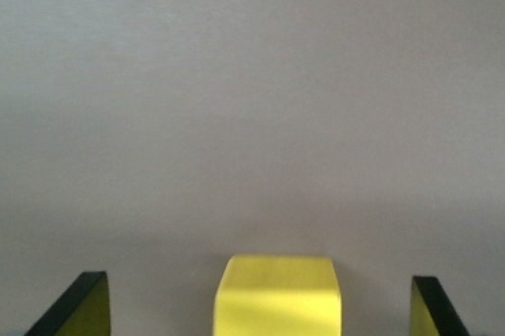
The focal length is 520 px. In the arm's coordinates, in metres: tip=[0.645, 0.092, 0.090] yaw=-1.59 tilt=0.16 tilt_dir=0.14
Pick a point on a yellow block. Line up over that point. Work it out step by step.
Yellow block: pixel (275, 334)
Spot straight below the gripper: (279, 232)
Gap right in the image ≈ 0.000 m
Gap up in the image ≈ -0.026 m
Image right, in the arm's axes = (cos(yaw), sin(yaw)) = (cos(-1.59), sin(-1.59)) = (-0.019, -1.000)
Image up, in the arm's axes = (-sin(yaw), cos(yaw)) = (1.000, -0.019)
Move = gap right × image right + gap up × image up = 0.000 × (-0.019, -1.000) + (-0.026) × (1.000, -0.019) = (-0.026, 0.000) m
Target = tip + move = (0.645, 0.092) + (-0.026, 0.000) = (0.619, 0.092) m
Distance to move = √((-0.026)² + 0.000²) = 0.026 m
Lined up already (within 0.02 m)? 0.026 ≥ 0.02, so no
